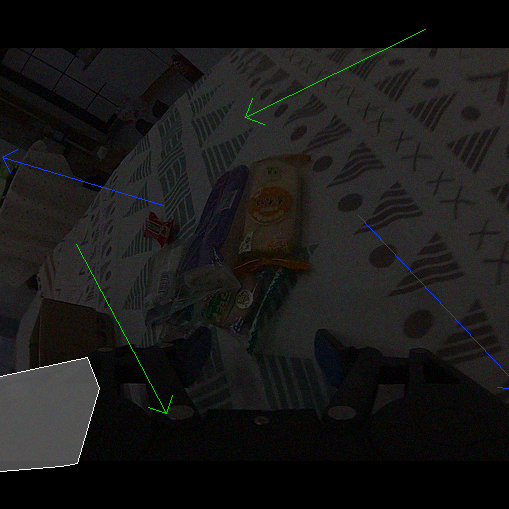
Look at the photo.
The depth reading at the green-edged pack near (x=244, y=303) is one hundred eighty millimetres.
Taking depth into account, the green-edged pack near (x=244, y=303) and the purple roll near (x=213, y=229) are fifty-eight millimetres apart.
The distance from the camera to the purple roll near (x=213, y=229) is one hundred ninety-seven millimetres.
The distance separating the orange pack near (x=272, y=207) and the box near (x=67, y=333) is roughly two hundred sixty-one millimetres.
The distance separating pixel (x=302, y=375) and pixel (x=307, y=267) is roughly sixty-eight millimetres.
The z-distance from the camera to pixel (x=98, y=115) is two thousand five hundred seventy-three millimetres.
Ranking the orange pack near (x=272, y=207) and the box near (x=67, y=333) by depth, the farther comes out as the box.
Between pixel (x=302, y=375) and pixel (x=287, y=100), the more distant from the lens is pixel (x=287, y=100).
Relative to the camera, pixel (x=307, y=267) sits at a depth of one hundred seventy-four millimetres.
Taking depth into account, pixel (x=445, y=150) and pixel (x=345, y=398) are one hundred sixty-nine millimetres apart.
